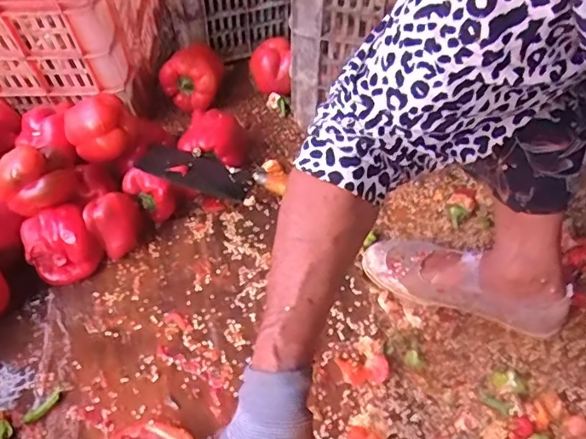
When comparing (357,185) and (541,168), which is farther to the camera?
(541,168)

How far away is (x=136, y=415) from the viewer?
56.0 cm

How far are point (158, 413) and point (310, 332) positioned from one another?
0.921 ft

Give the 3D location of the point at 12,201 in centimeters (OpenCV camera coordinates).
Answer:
(-34.2, -2.2, 65.0)

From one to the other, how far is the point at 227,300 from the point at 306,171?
0.32m

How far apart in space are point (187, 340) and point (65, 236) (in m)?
0.20

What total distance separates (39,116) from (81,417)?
1.379ft

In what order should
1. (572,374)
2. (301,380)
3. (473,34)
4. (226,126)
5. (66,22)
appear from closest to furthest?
1. (473,34)
2. (301,380)
3. (572,374)
4. (66,22)
5. (226,126)

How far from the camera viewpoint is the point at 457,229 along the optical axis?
0.75m

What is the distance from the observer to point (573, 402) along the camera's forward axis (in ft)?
1.91

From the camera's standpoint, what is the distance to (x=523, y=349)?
62.8 centimetres

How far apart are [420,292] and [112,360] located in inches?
14.52

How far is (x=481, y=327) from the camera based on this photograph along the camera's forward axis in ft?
2.13

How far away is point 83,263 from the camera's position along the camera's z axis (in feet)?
2.23

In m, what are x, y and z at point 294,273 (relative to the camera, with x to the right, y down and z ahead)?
(0.001, 0.038, 0.372)

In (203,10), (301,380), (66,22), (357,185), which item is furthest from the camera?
(203,10)

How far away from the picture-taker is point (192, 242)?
733 millimetres

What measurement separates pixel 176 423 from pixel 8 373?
207mm

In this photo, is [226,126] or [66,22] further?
[226,126]

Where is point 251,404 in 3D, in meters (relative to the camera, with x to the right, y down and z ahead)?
(-0.027, 0.119, 0.343)

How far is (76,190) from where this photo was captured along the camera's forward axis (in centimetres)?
69.7

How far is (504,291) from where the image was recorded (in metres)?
0.60

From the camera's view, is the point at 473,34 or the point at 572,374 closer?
the point at 473,34
